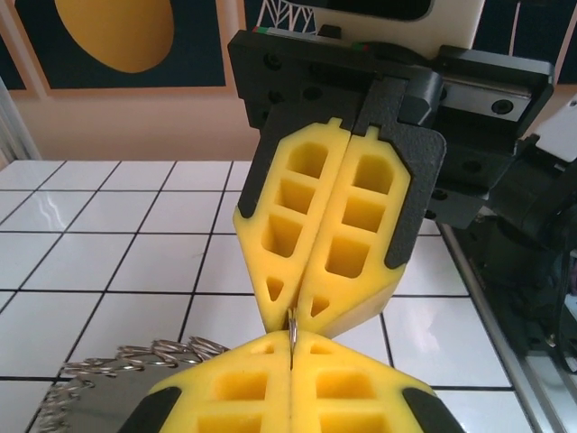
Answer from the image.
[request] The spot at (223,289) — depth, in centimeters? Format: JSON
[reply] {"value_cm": 39.4}
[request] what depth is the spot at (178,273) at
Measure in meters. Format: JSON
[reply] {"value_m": 0.414}
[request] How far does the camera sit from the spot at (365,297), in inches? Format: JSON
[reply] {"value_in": 3.7}
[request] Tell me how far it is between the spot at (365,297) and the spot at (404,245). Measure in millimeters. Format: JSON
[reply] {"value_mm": 17}
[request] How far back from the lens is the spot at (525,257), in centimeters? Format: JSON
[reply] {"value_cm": 34.9}
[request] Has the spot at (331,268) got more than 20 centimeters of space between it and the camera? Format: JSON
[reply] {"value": false}
